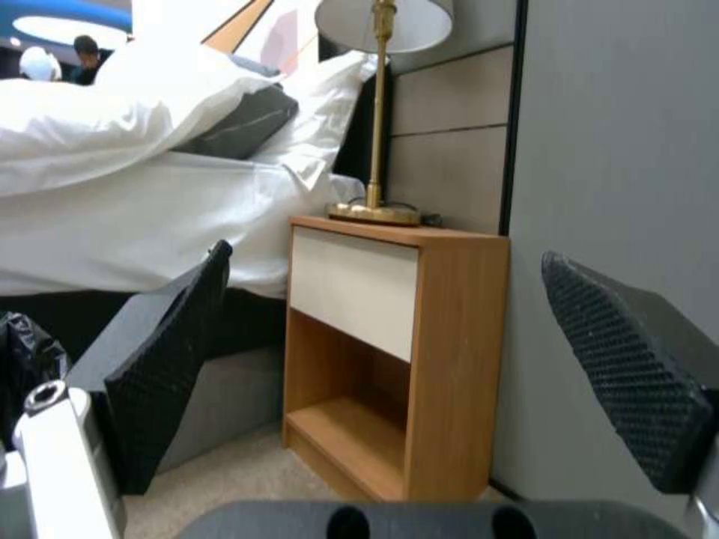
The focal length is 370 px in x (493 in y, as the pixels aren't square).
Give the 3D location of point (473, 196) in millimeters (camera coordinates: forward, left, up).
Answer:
(789, -245, 120)

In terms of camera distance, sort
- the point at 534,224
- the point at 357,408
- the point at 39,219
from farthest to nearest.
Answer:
the point at 357,408, the point at 534,224, the point at 39,219

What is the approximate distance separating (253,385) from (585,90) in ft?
2.662

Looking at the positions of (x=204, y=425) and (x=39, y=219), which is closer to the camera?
(x=39, y=219)

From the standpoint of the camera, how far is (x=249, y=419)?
0.871m

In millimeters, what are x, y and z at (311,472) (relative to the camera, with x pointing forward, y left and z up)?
(750, 101, -313)

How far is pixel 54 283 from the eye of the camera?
569mm

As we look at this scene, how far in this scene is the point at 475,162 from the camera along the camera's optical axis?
0.784 metres

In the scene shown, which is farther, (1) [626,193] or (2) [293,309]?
(2) [293,309]

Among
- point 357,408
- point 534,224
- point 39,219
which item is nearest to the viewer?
point 39,219

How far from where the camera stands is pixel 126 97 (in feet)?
2.012

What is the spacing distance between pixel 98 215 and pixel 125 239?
0.048 meters

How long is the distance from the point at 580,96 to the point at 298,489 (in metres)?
0.745

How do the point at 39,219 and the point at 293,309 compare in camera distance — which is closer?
the point at 39,219

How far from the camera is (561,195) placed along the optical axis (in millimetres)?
655

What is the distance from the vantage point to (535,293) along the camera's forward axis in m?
0.694

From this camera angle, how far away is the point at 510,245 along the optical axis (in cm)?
72.8

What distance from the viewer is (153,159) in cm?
64.7

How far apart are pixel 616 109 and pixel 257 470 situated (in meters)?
0.819

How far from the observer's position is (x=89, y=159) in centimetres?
57.1

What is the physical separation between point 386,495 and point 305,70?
0.800 m

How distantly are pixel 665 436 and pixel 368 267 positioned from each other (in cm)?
54.9

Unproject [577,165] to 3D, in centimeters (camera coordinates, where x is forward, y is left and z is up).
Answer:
(63.4, -38.0, 13.8)
